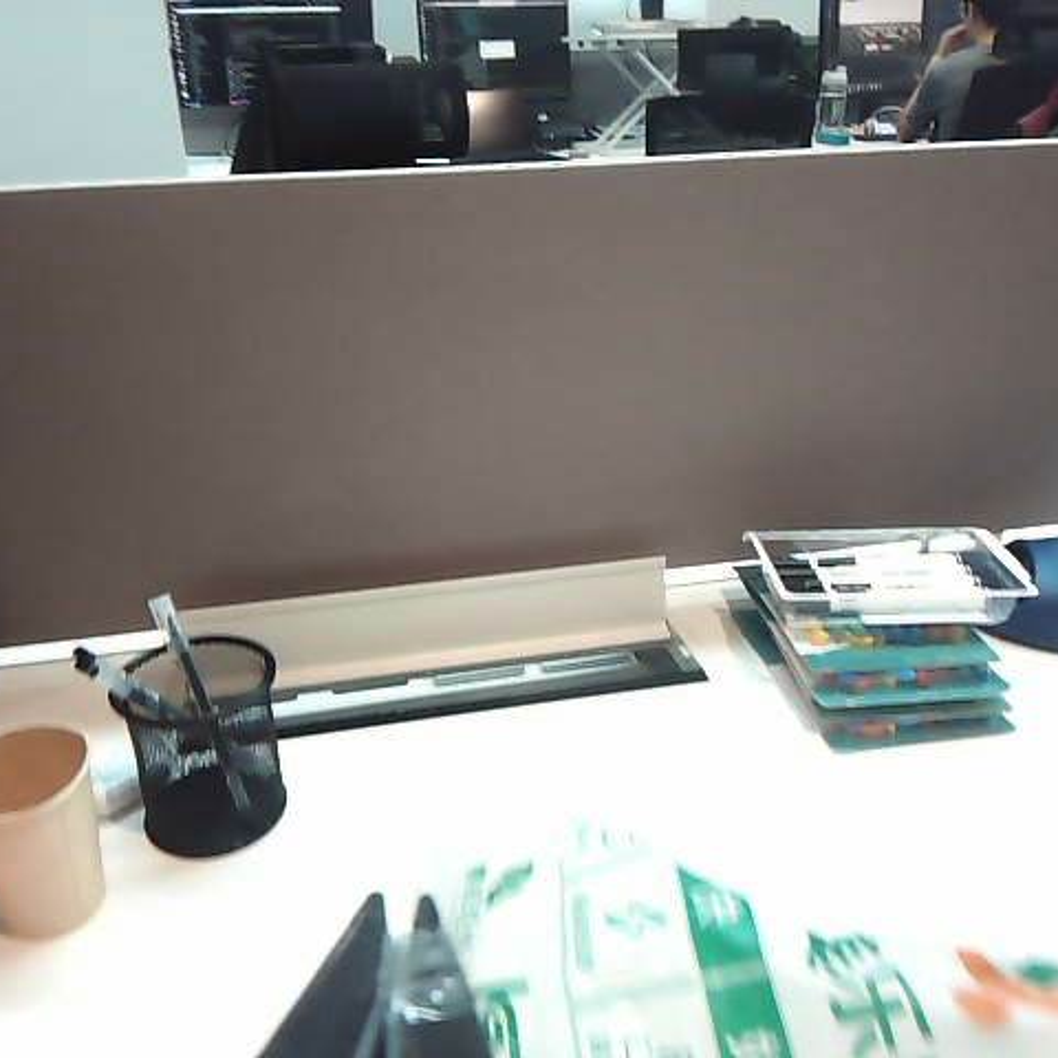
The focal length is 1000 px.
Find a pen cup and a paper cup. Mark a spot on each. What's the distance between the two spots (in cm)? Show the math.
Pen cup: at (208, 765), depth ~ 56.7 cm
Paper cup: at (38, 854), depth ~ 49.5 cm
Difference in the image plane ~ 6.7 cm
Depth difference = 56.7 - 49.5 = 7.2 cm
Straight-line distance = sqrt(difference in the image plane**2 + depth difference**2) = sqrt(6.7**2 + 7.2**2) = 9.8 cm
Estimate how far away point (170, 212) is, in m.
0.629
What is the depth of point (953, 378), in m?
0.795
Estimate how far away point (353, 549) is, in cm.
76.2
